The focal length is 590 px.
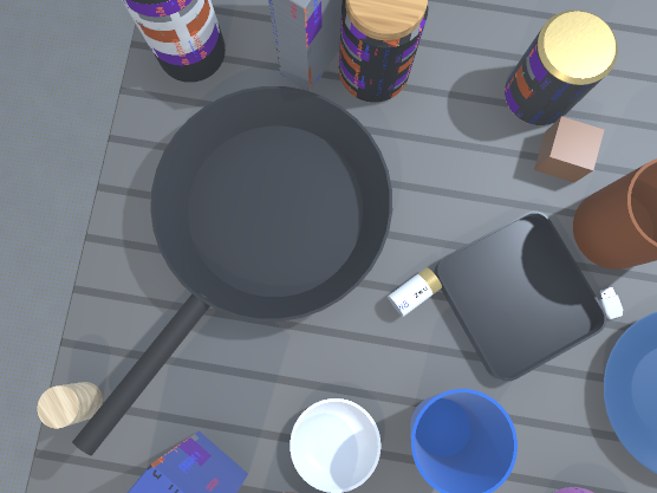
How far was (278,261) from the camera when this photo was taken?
61.2 cm

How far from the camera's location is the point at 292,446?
56.7cm

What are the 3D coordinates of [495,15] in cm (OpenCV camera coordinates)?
(18.9, -26.0, 66.4)

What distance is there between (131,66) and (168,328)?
11.83 inches

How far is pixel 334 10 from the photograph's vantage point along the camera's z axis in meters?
0.560

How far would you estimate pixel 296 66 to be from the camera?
60.3 centimetres

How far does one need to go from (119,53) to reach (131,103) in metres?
0.868

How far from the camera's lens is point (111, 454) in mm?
583

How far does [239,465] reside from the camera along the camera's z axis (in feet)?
1.910

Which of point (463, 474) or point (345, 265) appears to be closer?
point (463, 474)

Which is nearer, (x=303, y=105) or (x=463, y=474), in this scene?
(x=463, y=474)

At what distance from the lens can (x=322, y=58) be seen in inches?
24.14

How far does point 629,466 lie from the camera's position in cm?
58.4

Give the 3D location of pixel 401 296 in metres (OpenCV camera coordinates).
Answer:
(0.073, 0.050, 0.586)

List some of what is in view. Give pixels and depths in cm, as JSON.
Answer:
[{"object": "mug", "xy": [655, 209], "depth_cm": 61.0}, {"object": "cylinder", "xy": [69, 404], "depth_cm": 53.5}, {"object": "bowl", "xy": [334, 446], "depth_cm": 58.2}, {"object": "cup", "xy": [463, 443], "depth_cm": 58.3}]

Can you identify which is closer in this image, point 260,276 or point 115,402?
point 115,402

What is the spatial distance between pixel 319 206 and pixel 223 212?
0.101 m

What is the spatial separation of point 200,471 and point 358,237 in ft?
0.898
